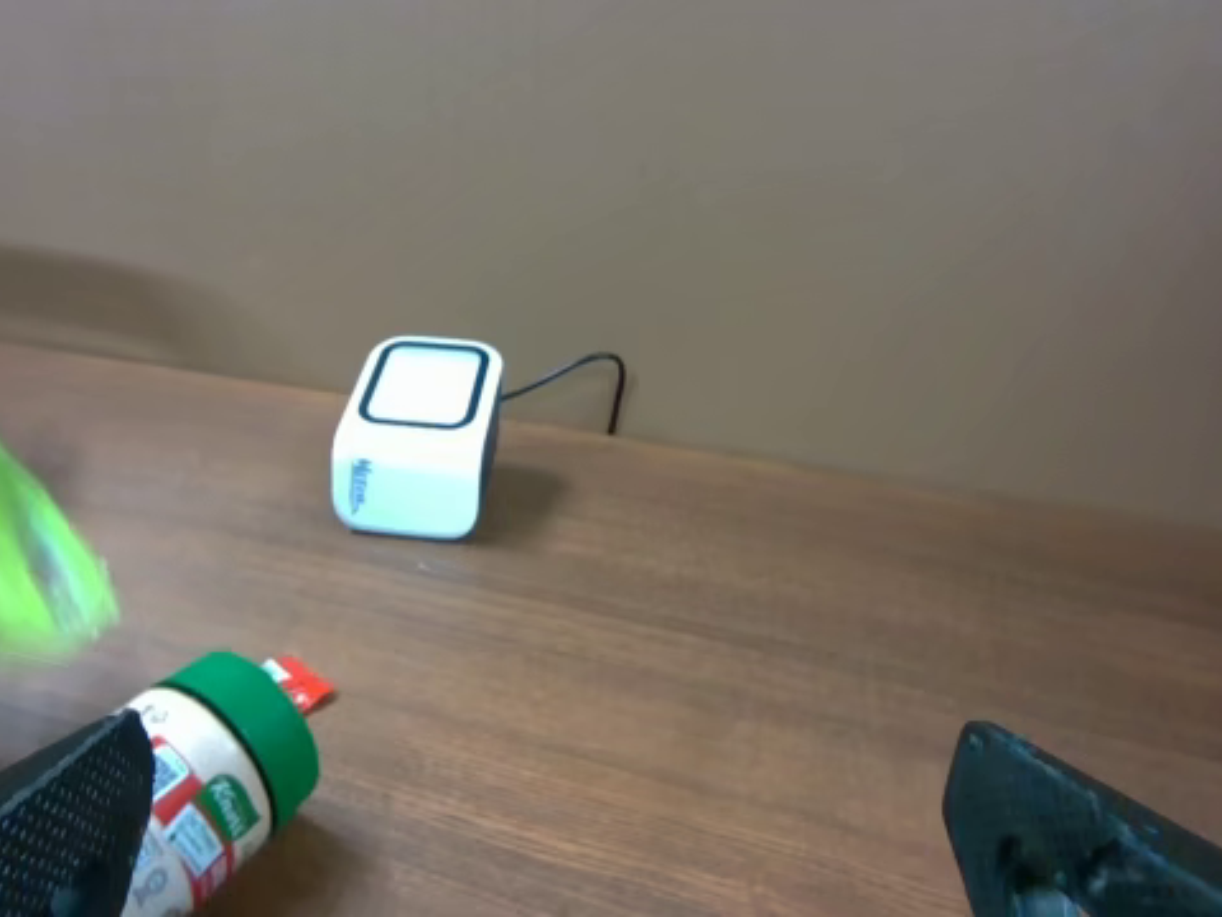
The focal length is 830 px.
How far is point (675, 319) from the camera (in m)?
0.600
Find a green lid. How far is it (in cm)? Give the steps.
Location: (220, 678)
Edge pixels: (202, 659), (305, 798)
Span in the image = sqrt((305 - 202)**2 + (798 - 659)**2) = 173 px
Actual span ~ 5.7 cm
Distance from the camera = focal length * actual span / span in the image = 830 * 5.7 / 173 = 27.3 cm
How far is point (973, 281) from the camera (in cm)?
53.8
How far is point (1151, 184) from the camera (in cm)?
49.2
